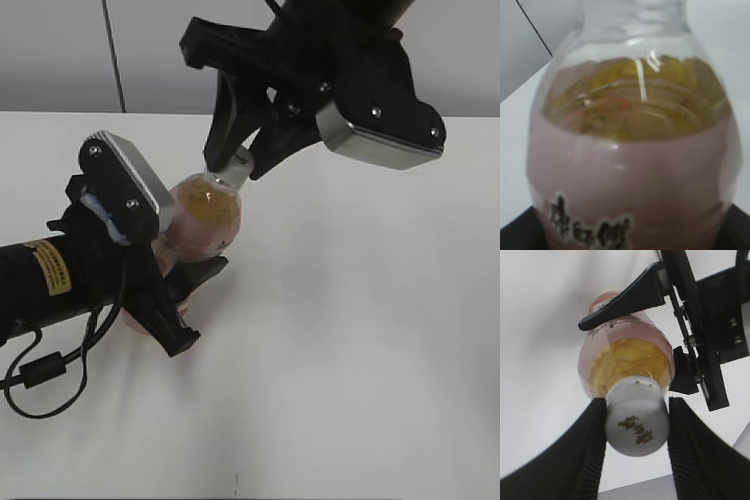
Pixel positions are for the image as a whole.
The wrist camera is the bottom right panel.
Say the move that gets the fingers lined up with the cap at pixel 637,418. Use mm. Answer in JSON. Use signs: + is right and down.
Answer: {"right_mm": -1, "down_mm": -9}
